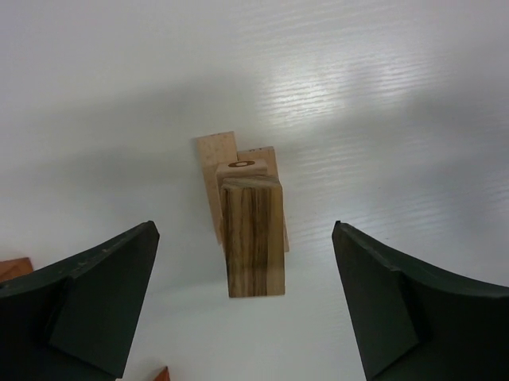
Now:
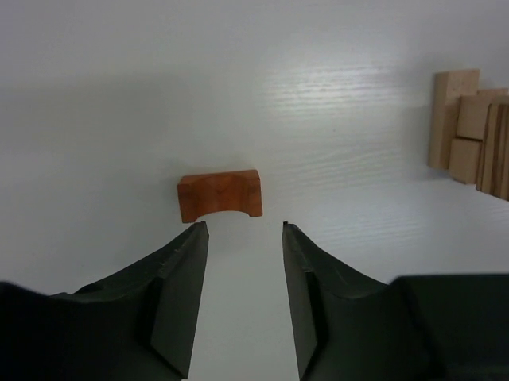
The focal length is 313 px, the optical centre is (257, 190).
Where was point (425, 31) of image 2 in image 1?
[166, 96]
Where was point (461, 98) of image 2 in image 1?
[216, 165]
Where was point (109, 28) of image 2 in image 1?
out of view
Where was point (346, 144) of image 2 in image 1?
[114, 222]
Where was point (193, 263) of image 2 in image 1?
on the gripper
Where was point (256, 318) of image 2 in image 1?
out of view
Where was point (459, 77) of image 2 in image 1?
[207, 143]
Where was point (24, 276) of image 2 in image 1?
out of view
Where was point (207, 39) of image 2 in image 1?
out of view
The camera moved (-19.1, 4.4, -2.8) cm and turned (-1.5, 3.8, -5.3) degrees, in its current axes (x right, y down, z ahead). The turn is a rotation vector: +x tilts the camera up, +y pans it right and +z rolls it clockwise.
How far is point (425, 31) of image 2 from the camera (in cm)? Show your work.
In image 1: (166, 96)
Lens distortion: small
Without the rotation = (166, 96) rotated by (1.5, -3.8, 5.3) degrees = (152, 76)
Disparity in x = 152 − 425 = -273 px
Pixels from centre = 152 − 257 = -105 px
Depth = (focal length × move right − pixels from centre × move ahead) ÷ disparity = (313 × (-19.1) − (-105) × (-2.8)) ÷ (-273) = (-5978.3 − 294) ÷ (-273) = -6272.3 ÷ (-273) = 23.0 cm
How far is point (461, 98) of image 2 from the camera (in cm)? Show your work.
In image 1: (216, 165)
Lens distortion: small
Without the rotation = (216, 165) rotated by (1.5, -3.8, 5.3) degrees = (197, 152)
Disparity in x = 197 − 461 = -264 px
Pixels from centre = 197 − 257 = -60 px
Depth = (focal length × move right − pixels from centre × move ahead) ÷ disparity = (313 × (-19.1) − (-60) × (-2.8)) ÷ (-264) = (-5978.3 − 168) ÷ (-264) = -6146.3 ÷ (-264) = 23.3 cm
